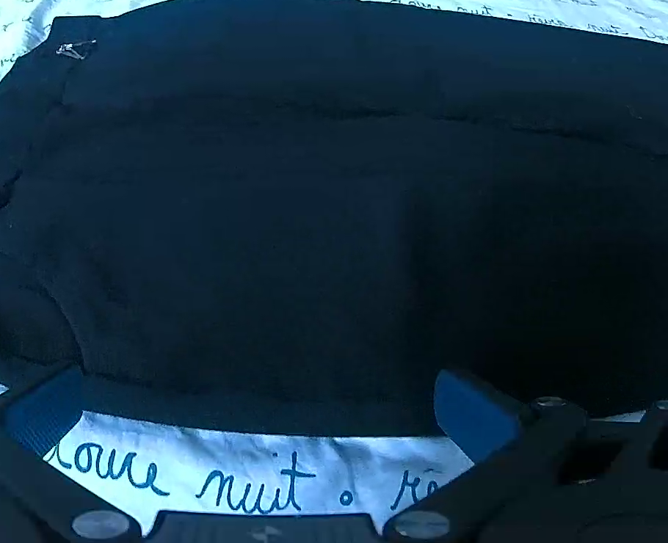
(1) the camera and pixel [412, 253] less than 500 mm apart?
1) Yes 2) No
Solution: 1)
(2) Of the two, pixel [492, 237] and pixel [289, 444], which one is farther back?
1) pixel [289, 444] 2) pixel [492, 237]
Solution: 2)
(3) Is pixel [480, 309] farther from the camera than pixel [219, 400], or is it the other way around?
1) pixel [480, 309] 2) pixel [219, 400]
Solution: 1)
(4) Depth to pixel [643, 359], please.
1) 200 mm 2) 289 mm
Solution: 1)
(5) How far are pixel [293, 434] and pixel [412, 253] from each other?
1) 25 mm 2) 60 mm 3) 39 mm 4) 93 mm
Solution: 4)
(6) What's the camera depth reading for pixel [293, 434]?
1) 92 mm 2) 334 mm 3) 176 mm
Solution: 3)
